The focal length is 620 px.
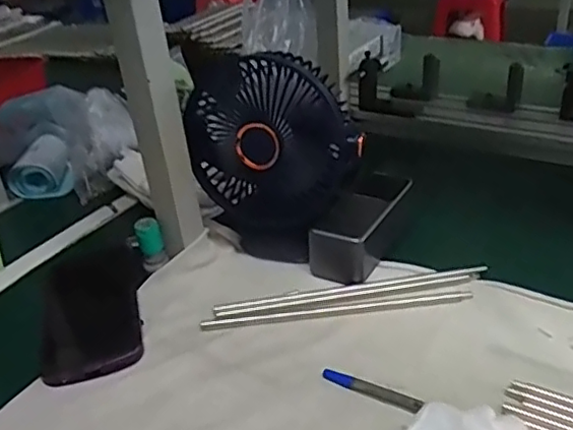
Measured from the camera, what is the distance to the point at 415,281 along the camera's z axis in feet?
1.804

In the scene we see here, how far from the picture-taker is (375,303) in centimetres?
53.5

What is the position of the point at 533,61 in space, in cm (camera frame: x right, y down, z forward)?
(42.4, -26.3, 106.1)

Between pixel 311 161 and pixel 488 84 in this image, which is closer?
pixel 311 161

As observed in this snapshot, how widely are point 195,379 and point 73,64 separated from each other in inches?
37.91

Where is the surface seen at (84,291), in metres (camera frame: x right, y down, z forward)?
(-0.195, 0.074, 0.603)

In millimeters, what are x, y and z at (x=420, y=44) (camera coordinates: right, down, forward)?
(246, -314, 1142)

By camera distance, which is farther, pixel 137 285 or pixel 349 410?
pixel 137 285

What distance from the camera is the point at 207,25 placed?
119.7cm

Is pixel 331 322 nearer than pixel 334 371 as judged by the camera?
No

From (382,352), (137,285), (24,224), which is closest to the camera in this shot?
(382,352)

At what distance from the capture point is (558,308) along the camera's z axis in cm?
49.9

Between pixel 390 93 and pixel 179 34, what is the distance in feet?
1.489

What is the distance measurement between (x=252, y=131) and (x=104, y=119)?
0.309 meters

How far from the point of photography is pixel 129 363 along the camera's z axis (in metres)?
0.494

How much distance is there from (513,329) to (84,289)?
15.57 inches

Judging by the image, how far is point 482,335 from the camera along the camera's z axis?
48.2 cm

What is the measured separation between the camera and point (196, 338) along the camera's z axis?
20.23 inches

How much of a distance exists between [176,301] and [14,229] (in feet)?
0.869

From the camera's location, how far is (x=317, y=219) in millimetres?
561

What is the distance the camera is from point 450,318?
50.8 centimetres

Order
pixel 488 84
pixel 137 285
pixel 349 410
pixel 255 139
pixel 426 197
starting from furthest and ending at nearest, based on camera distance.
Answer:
pixel 488 84 → pixel 426 197 → pixel 137 285 → pixel 255 139 → pixel 349 410

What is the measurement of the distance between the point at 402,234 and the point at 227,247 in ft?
1.026
